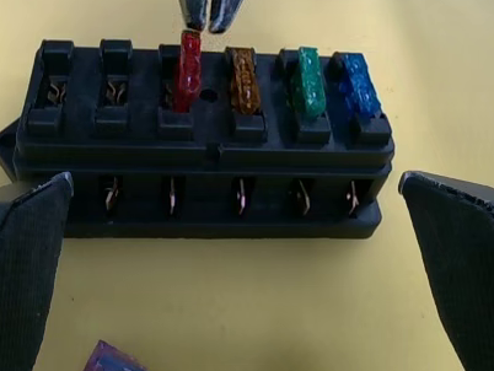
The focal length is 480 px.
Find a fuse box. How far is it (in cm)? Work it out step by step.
Location: (278, 150)
Opposite edges: (193, 237), (194, 64)
Span in the image = sqrt((194 - 193)^2 + (237 - 64)^2) = 173 px
Physical span ≈ 4.5 cm
Distance = focal length * physical span / span in the image = 480 * 4.5 / 173 = 12.5 cm
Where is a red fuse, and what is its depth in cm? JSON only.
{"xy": [187, 70], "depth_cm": 11.7}
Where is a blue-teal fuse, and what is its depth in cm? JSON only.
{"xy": [356, 86], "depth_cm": 12.4}
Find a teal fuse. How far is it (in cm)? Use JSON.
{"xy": [307, 80], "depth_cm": 12.0}
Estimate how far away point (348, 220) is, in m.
0.128
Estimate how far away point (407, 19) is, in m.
0.202
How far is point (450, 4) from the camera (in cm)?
21.2
